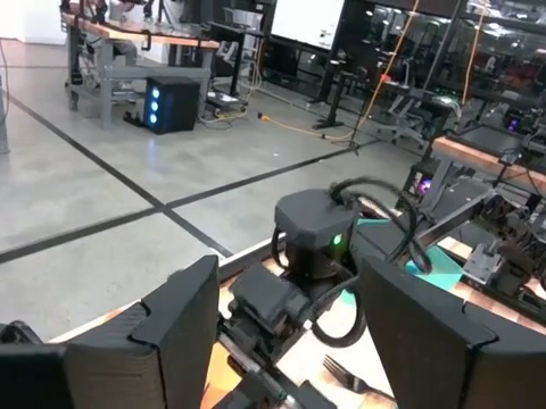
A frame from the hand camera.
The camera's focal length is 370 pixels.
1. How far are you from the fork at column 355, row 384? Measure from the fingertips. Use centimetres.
Roughly 44.0 centimetres.
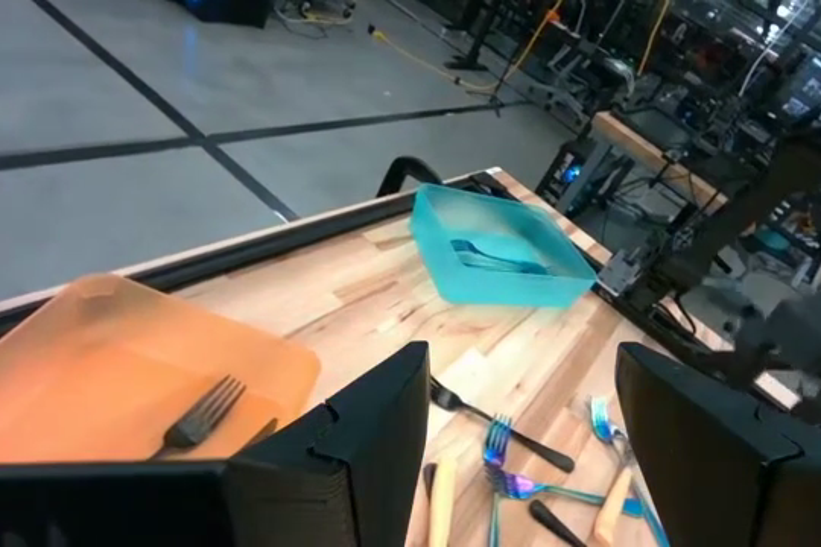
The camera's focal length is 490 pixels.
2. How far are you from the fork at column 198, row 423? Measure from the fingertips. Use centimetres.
Roughly 34.4 centimetres.
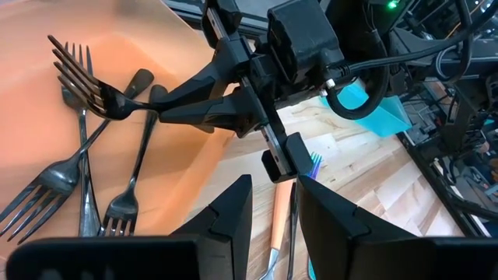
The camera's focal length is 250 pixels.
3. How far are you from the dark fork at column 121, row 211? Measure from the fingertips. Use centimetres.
Roughly 16.1 centimetres.
